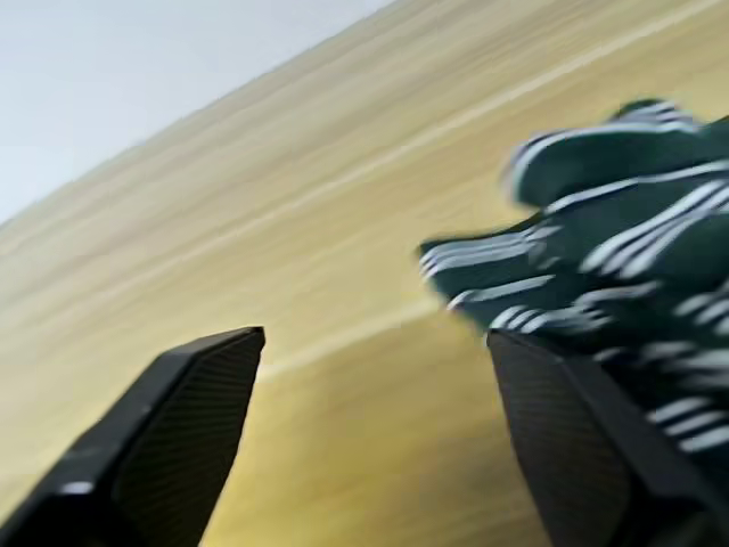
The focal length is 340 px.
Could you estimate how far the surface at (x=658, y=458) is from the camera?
4.5cm
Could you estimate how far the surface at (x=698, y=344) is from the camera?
9.1cm
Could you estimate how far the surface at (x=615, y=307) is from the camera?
10.2cm
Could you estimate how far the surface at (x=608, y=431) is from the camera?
5.0cm
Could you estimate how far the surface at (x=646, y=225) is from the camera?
10.6cm
